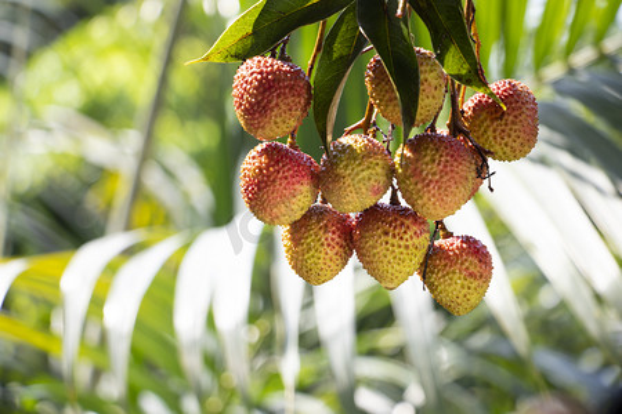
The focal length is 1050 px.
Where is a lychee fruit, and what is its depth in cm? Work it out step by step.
Pixel: (434, 174)
Edge pixels: (420, 134), (449, 214)
Size in the image = √((449 - 420)² + (214 - 134)²) = 85 px
Actual size ≈ 3.3 cm
Depth = focal length · actual size / size in the image = 1050 · 3.3 / 85 = 40.8 cm
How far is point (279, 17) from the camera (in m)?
0.375
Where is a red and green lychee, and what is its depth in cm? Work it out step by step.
Pixel: (270, 97)
Edge pixels: (263, 57), (278, 137)
Size in the image = √((278 - 263)² + (137 - 57)²) = 81 px
Actual size ≈ 3.1 cm
Depth = focal length · actual size / size in the image = 1050 · 3.1 / 81 = 40.2 cm
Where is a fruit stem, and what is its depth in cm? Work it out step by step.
Pixel: (465, 133)
Edge pixels: (449, 80), (492, 191)
Size in the image = √((492 - 449)² + (191 - 80)²) = 119 px
Actual size ≈ 4.6 cm
Depth = focal length · actual size / size in the image = 1050 · 4.6 / 119 = 40.6 cm
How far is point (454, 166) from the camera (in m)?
0.400
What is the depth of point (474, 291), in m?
0.441
